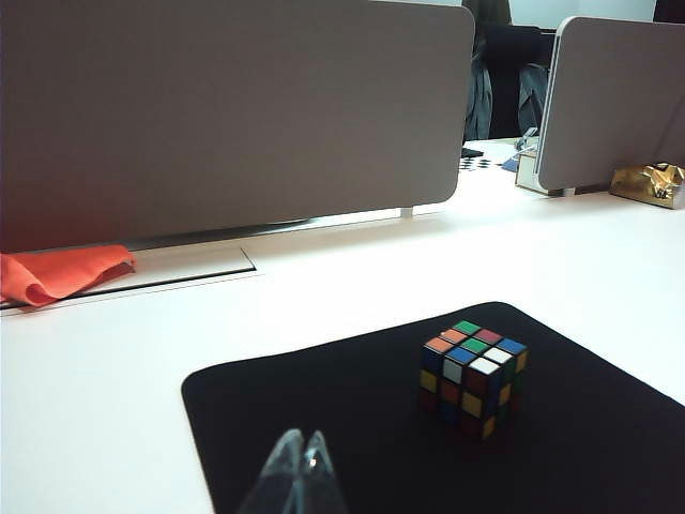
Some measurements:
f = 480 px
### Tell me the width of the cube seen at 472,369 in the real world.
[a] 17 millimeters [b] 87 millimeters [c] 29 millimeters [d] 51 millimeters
b

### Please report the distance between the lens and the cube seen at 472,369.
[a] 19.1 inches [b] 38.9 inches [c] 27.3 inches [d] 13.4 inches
d

